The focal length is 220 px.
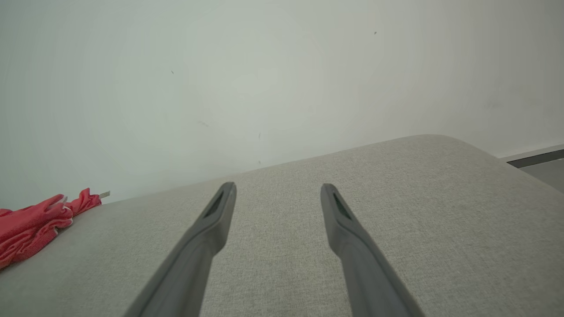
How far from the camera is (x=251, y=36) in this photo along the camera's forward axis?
0.565 meters

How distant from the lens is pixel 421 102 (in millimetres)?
644

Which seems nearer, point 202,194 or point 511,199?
point 511,199

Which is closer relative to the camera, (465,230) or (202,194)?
(465,230)

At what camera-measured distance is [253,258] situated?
0.245 metres

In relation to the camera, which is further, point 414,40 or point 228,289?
point 414,40

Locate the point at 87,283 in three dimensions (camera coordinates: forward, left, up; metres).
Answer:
(0.279, 0.255, -0.167)

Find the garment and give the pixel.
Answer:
[31, 224]

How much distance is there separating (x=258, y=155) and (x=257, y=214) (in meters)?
0.430

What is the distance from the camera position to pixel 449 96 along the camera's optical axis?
25.03 inches

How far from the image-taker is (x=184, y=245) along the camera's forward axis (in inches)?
2.88

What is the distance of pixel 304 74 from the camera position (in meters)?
0.608

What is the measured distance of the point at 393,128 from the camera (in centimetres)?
68.4

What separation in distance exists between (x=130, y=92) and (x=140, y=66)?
0.284 feet

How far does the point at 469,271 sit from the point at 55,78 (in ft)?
3.286

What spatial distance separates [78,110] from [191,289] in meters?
0.872

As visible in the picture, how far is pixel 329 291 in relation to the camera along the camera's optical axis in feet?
0.646

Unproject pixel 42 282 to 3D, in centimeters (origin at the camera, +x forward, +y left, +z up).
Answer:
(30.5, 35.5, -18.7)
